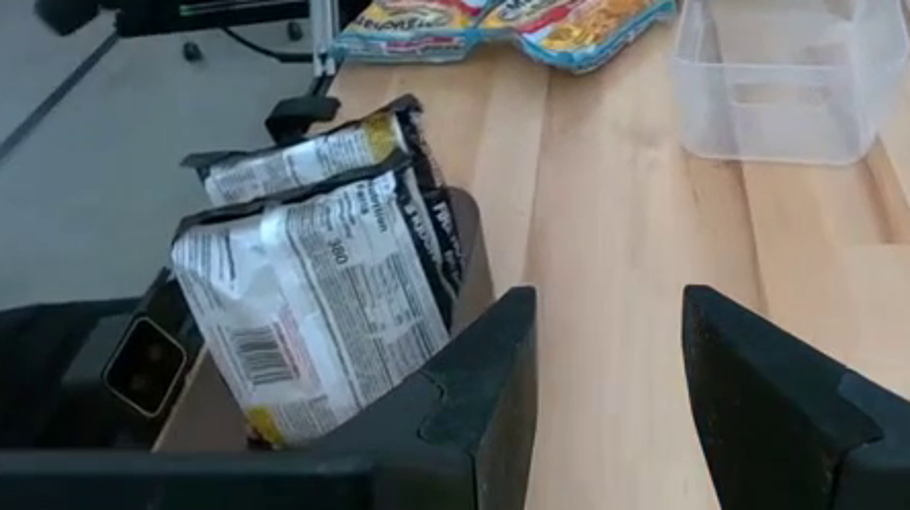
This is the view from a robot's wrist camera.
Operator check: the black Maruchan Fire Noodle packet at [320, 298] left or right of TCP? left
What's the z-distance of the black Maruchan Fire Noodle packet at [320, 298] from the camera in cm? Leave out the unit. 29.7
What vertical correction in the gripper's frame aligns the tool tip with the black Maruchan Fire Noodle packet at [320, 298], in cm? down: 9.0
